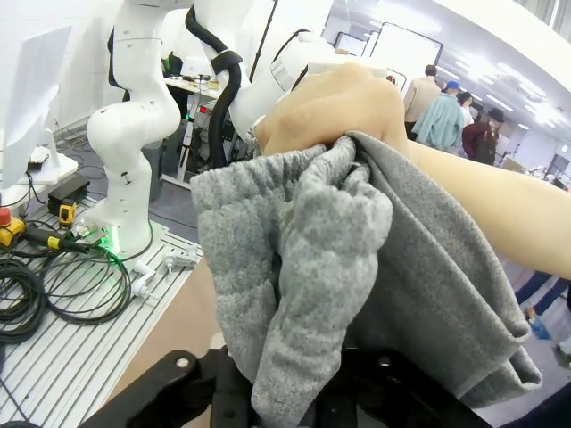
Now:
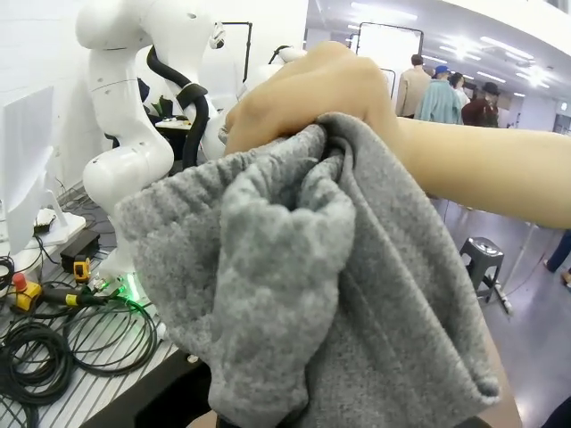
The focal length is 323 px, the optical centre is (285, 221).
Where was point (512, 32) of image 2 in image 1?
[531, 66]
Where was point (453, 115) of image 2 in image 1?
[454, 131]
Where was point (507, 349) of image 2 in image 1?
hidden
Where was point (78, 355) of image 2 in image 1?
[51, 298]
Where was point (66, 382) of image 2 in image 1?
[36, 323]
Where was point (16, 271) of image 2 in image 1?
[3, 205]
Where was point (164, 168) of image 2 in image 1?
[169, 128]
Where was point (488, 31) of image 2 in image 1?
[507, 60]
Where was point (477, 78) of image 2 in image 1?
[486, 100]
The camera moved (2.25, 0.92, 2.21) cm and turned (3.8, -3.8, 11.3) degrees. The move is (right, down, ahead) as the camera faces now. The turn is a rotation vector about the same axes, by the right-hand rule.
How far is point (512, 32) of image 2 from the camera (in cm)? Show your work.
In image 1: (531, 66)
Lens distortion: too large to triangulate
Depth by eye ≈ 329.4 cm
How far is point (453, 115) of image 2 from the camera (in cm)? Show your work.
In image 1: (454, 131)
Lens distortion: too large to triangulate
Depth by eye ≈ 335.8 cm
